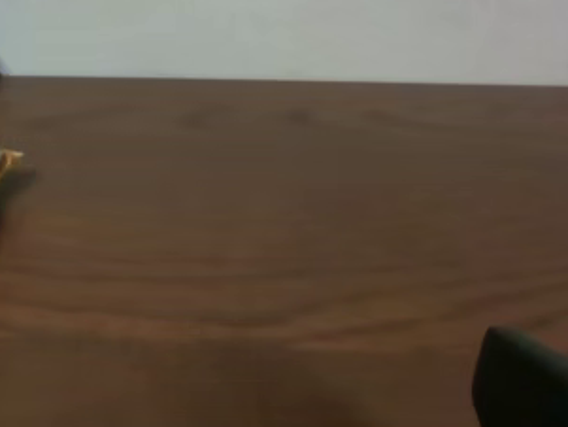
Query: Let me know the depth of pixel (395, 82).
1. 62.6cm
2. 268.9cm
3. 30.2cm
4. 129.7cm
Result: 1.
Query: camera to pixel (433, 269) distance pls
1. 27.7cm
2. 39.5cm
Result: 2.
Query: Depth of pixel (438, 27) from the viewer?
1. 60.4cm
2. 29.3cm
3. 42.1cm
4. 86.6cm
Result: 1.
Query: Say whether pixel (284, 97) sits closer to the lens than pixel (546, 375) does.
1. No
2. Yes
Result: 1.
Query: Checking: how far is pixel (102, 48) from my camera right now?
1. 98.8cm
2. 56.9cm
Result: 2.
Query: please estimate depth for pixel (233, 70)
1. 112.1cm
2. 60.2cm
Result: 2.
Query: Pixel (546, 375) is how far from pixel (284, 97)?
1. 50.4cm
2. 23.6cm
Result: 1.
